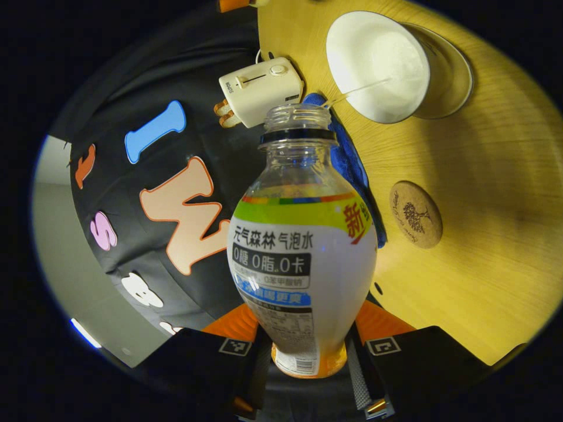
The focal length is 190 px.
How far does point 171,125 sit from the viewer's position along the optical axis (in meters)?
0.509

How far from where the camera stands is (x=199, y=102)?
1.620 ft

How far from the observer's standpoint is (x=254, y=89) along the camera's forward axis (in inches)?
10.78

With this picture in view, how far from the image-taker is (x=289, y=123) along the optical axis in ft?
0.222

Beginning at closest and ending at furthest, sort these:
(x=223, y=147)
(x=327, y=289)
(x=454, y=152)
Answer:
(x=327, y=289) → (x=454, y=152) → (x=223, y=147)

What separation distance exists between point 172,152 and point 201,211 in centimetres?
25.9

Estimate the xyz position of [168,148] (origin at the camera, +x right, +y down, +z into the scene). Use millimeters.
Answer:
(-402, -243, 532)

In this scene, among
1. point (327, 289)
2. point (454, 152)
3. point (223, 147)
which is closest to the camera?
point (327, 289)

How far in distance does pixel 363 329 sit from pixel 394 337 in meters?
0.021

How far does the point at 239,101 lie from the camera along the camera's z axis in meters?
0.287

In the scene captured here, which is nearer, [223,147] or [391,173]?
[391,173]

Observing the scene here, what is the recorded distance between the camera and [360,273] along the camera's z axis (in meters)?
0.062

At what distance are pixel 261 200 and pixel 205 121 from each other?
61.2 centimetres

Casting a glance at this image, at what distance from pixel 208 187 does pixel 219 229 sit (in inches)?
6.04

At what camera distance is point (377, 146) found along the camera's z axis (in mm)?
204

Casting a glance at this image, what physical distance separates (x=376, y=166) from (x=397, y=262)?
0.213 metres

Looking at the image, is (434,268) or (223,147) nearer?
(434,268)

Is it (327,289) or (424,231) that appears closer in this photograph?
(327,289)

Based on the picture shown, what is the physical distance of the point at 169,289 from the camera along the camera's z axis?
0.643 metres

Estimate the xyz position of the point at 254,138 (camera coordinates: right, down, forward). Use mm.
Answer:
(-89, -249, 530)

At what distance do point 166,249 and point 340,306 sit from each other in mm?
706

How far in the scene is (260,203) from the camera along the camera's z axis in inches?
2.66

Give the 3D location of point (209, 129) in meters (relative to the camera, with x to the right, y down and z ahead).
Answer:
(-0.241, -0.294, 0.524)
